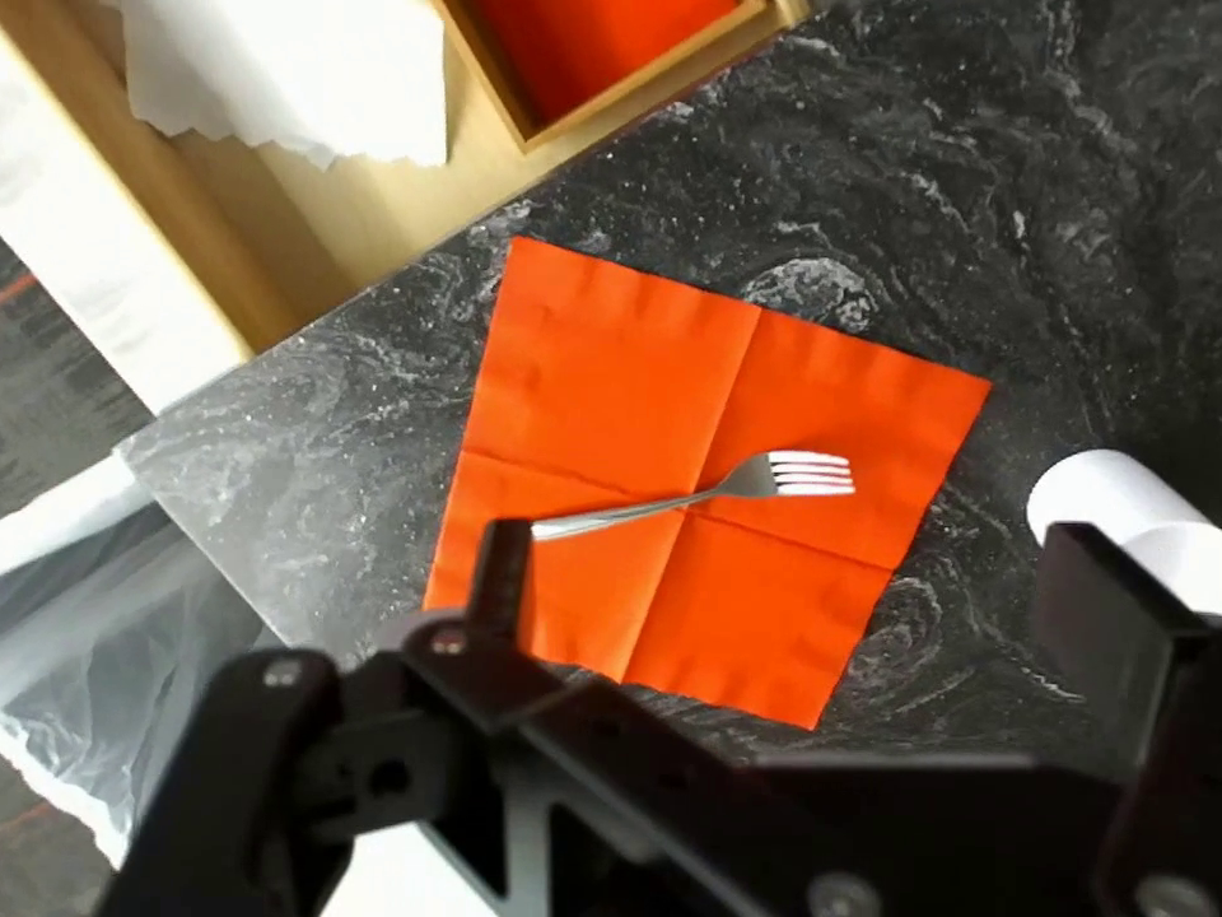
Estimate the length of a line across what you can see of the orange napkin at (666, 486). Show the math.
Physical size ~ 25.2 cm
Edge pixels: (467, 428), (903, 557)
Size in pixels = sqrt((903 - 467)**2 + (557 - 428)**2) = 455 px
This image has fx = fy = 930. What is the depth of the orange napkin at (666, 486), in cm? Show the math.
Distance = focal length * physical size / size in pixels = 930 * 25.2 / 455 = 51.5 cm
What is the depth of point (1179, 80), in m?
0.411
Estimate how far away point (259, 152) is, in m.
0.592
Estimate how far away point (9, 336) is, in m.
1.443
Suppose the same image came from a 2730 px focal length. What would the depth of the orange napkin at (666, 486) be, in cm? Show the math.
Distance = focal length * physical size / size in pixels = 2730 * 25.2 / 455 = 151.2 cm
